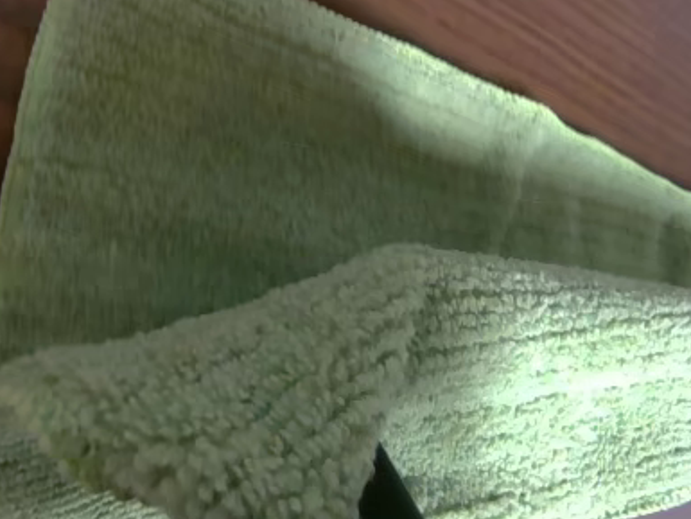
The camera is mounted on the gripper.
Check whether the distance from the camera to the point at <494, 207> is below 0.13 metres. Nope
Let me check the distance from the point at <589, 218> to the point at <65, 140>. Around 20.6 centimetres.
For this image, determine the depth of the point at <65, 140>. 12.9 centimetres, roughly.
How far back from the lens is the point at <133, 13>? About 13.2 centimetres.
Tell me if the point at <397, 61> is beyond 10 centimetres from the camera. Yep
